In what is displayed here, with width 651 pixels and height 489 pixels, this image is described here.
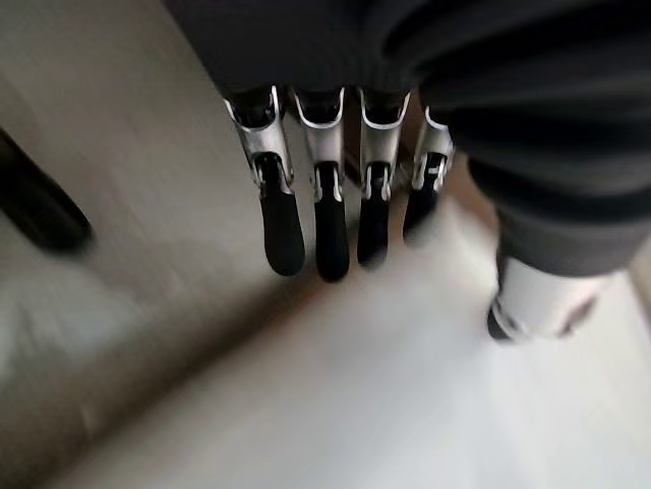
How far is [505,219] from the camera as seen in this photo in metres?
0.136

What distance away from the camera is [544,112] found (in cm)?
6.9

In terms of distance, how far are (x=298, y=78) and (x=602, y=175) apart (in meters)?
0.080

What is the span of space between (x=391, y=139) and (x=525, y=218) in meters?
0.068

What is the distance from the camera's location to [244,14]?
0.203 ft

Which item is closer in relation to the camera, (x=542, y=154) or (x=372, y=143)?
(x=542, y=154)

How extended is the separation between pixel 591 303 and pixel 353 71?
0.181m

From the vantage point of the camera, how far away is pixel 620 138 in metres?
0.068

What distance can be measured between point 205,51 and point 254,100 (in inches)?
1.34

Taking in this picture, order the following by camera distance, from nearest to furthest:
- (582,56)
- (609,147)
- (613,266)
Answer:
(582,56) → (609,147) → (613,266)

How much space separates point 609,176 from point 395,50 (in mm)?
64

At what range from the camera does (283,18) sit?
0.061 meters

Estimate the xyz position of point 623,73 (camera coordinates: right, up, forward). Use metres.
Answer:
(0.045, 0.029, 0.049)

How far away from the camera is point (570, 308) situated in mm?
170

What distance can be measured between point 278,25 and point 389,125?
0.089 meters

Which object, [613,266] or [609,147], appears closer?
[609,147]

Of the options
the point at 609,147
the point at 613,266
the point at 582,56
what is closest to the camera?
the point at 582,56

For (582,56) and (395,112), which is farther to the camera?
(395,112)

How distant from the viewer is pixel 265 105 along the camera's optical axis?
0.109 metres

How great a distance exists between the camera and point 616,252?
0.124 m

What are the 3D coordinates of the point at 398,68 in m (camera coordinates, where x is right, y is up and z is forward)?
(0.014, 0.040, 0.066)

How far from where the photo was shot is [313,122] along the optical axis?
0.128m

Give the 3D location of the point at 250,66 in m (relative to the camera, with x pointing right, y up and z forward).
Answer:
(-0.019, 0.045, 0.074)
